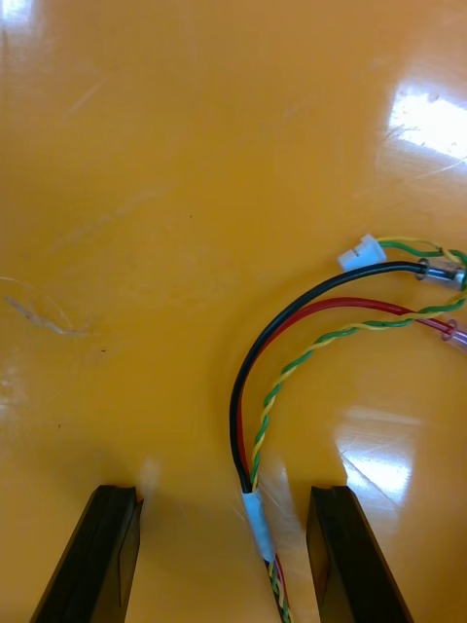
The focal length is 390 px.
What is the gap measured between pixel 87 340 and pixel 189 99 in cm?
5.4

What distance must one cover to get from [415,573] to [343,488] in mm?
41

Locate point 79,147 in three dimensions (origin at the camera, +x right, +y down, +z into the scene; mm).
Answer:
(-28, -31, 73)

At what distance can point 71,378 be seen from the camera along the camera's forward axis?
0.089 meters

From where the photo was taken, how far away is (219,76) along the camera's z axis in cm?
6.9

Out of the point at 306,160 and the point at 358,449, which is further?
the point at 358,449

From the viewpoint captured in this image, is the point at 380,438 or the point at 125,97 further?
the point at 380,438

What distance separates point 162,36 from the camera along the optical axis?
0.067 metres

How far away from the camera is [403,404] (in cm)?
9.2

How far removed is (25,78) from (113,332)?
0.051m

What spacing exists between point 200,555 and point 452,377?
8.3cm

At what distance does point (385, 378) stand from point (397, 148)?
0.165 ft

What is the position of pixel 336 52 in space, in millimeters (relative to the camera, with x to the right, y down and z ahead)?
(20, -47, 68)

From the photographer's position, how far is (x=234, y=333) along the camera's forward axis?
3.38 inches

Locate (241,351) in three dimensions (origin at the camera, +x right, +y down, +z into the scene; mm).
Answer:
(4, 9, 87)

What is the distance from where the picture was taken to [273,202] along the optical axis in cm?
7.7

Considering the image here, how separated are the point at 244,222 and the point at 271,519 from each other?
0.261 feet

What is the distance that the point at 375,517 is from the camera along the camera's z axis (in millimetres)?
104

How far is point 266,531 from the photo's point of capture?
0.103 metres

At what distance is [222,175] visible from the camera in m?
0.075
